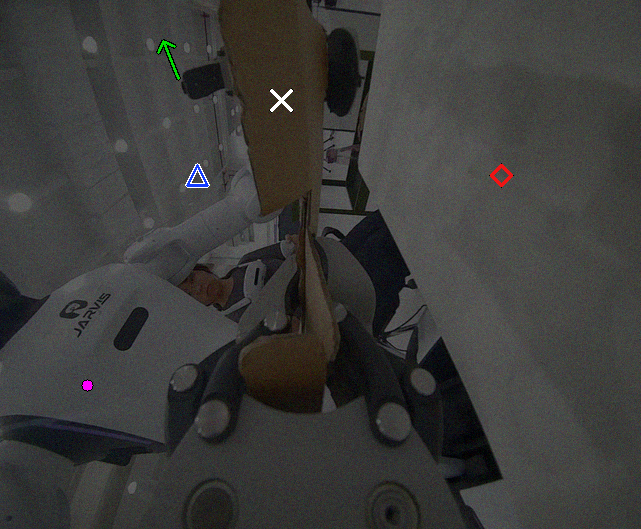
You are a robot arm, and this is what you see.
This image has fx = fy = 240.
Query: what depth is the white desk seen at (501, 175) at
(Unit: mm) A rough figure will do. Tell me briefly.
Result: Depth: 180 millimetres.
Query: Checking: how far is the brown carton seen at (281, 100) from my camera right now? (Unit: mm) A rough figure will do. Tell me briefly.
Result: That's 75 millimetres.
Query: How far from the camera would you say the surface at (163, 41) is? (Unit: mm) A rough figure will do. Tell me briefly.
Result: Roughly 4632 millimetres.
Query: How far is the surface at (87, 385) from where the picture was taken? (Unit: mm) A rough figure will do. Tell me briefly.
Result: The depth is 273 millimetres.
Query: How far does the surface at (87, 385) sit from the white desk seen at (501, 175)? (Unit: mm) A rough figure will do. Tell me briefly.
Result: About 494 millimetres apart.
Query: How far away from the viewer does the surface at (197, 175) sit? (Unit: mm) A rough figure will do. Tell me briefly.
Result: That's 6321 millimetres.
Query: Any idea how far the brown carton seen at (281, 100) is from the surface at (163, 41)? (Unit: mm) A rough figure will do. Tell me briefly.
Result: My estimate is 7019 millimetres.
